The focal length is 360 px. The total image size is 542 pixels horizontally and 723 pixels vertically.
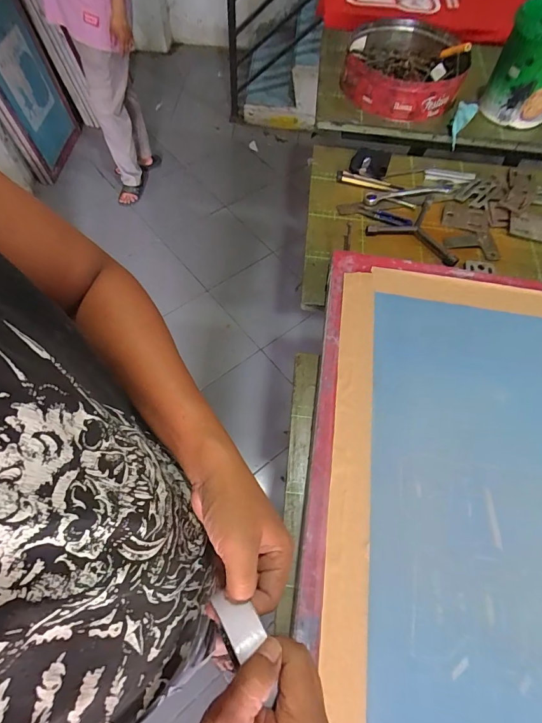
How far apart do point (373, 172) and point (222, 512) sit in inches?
27.54

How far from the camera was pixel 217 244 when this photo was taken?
181.7cm

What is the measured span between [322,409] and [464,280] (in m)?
0.31

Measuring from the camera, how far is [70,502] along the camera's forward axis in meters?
0.20

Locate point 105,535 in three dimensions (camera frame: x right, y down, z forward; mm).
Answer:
(-101, 107, 214)

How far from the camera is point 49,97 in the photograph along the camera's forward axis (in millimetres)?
1718

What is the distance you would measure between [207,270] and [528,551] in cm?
159.9

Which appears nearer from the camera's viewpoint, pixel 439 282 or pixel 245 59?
pixel 439 282

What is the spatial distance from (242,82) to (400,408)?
2683 mm

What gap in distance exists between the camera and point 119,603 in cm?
21.5

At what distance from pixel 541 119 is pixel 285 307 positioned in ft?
3.42

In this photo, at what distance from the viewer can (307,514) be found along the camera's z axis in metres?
0.41

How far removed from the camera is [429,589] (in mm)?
378

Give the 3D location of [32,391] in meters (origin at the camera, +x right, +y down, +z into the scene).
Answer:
(-0.125, 0.016, 0.186)

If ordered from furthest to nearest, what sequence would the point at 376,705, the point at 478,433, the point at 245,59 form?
the point at 245,59 > the point at 478,433 > the point at 376,705

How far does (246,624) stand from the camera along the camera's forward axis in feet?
0.80

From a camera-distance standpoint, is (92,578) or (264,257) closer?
(92,578)

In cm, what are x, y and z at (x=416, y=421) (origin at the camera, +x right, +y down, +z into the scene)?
(18.7, 7.8, 46.8)

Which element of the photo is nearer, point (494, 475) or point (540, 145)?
point (494, 475)

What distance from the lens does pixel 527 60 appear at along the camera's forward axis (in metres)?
0.71

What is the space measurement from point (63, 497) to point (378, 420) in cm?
37.3

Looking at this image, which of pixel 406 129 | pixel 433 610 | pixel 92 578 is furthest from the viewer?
pixel 406 129

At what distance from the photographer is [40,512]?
6.92 inches
